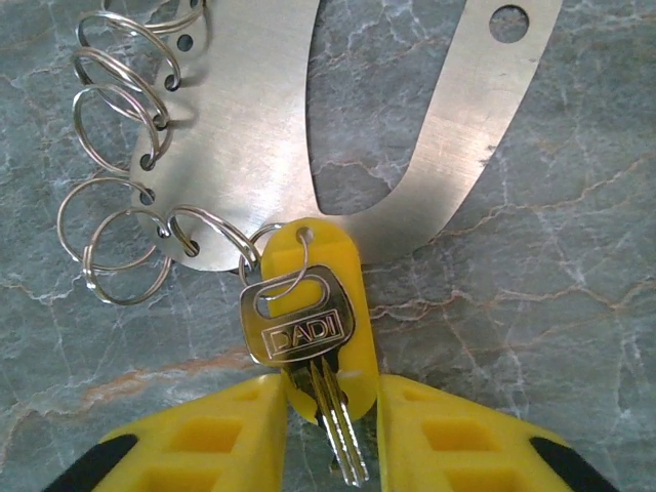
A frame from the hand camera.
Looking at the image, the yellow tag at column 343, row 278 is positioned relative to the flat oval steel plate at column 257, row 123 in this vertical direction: down.
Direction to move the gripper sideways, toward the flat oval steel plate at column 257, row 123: left.
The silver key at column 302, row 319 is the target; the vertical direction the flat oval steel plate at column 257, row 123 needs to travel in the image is down.
